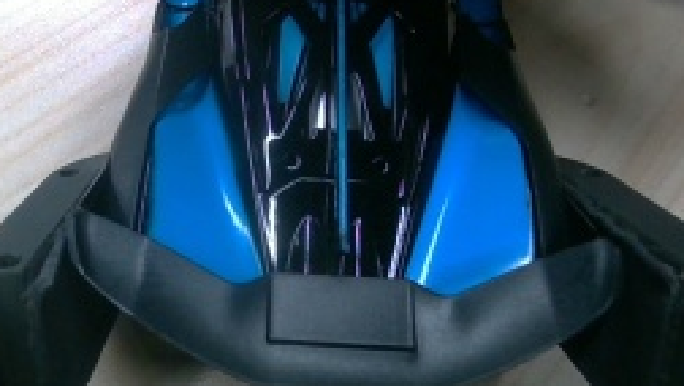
Measured from the camera, point [291, 118] is 0.078 m away.
Measured from the camera, point [194, 118] is 0.078 m away.
Measured from the camera, point [118, 6] is 0.129 m away.
Measured from the camera, point [153, 235] is 0.070 m away.
